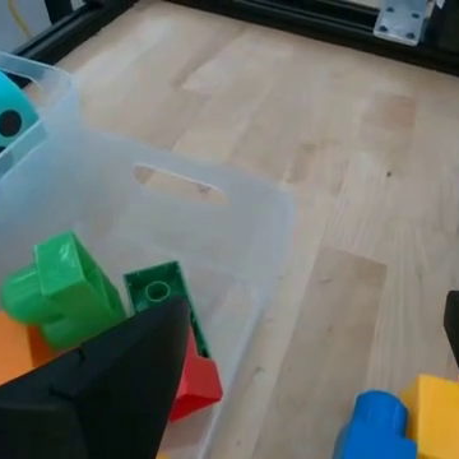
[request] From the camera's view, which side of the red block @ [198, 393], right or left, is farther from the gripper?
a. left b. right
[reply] a.
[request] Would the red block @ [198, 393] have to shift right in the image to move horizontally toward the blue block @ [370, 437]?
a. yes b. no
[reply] a.
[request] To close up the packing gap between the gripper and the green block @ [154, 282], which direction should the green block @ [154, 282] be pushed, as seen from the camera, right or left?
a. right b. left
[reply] a.
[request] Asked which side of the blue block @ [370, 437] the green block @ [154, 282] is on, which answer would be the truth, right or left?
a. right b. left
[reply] b.
